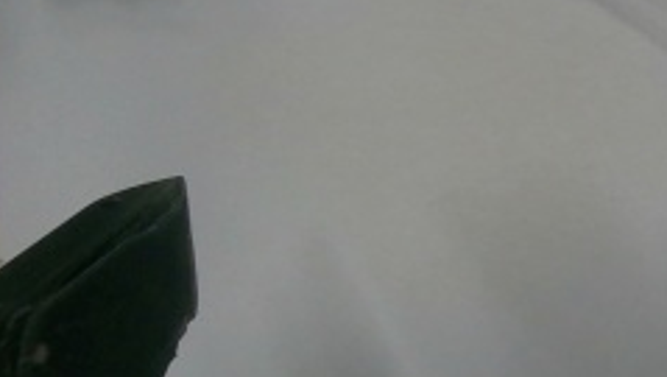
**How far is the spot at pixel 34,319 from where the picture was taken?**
about 6.2 centimeters

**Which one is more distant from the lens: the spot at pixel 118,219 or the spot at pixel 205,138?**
the spot at pixel 205,138

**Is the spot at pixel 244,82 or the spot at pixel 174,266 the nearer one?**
the spot at pixel 174,266

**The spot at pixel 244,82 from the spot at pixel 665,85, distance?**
about 15.4 centimeters

